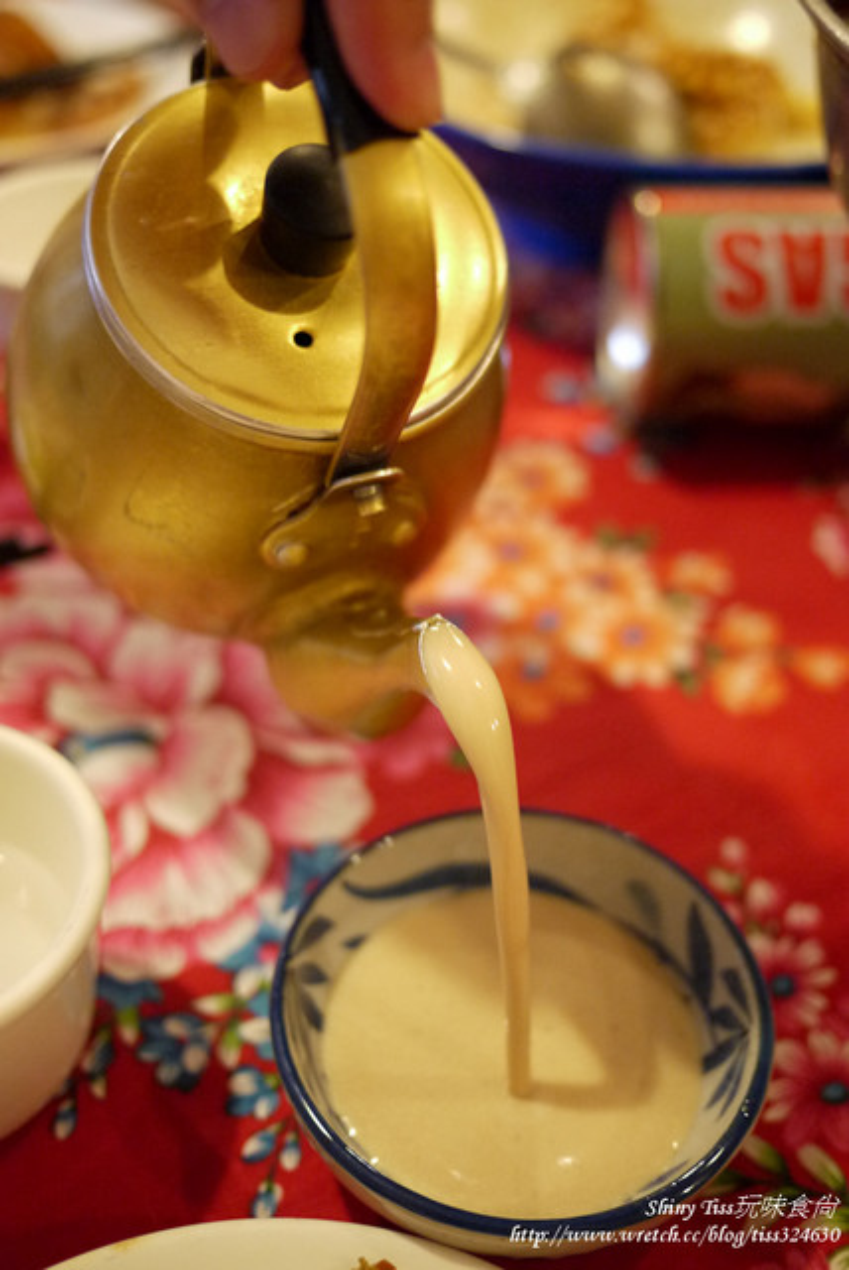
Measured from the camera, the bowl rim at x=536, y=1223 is 15 in away.
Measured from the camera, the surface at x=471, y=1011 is 18 in away.
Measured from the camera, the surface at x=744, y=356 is 25 in away.
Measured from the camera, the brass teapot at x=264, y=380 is 17 in away.
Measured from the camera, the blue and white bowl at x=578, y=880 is 19 in away.
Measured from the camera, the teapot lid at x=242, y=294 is 17 in away.
